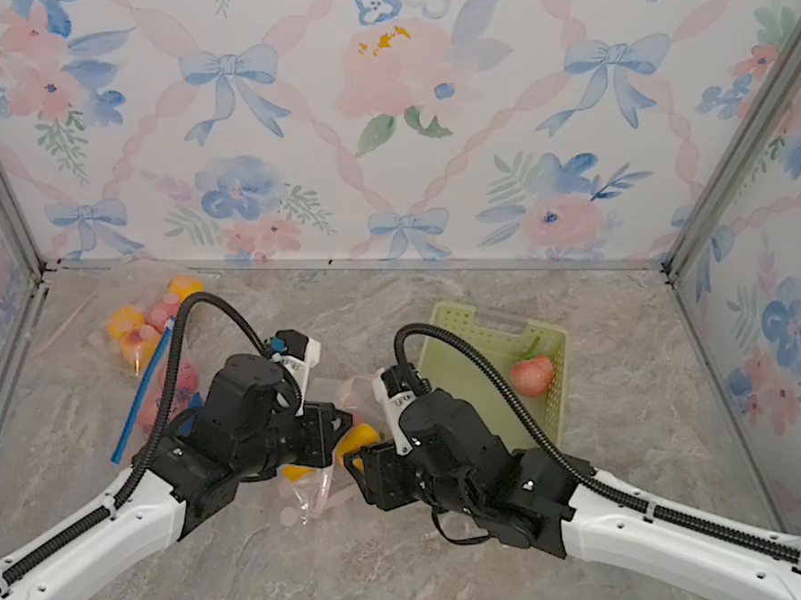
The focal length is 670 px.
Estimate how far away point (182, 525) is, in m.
0.575
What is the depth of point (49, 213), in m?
1.177
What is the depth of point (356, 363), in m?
1.094
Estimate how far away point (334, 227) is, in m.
1.205
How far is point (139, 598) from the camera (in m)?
0.856
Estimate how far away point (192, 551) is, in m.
0.895
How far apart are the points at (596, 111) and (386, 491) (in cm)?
70.2
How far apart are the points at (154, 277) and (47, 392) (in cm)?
27.4
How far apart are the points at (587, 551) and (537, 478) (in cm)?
7.5
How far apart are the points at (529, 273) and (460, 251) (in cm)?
13.1
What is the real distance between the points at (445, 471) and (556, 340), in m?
0.510
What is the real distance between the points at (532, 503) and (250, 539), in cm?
46.1
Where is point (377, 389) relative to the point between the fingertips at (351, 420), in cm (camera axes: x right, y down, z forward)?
2.4, -4.3, -7.1
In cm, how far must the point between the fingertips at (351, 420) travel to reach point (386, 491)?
12.4
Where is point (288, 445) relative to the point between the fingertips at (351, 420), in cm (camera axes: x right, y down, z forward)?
-7.1, 1.2, -10.8
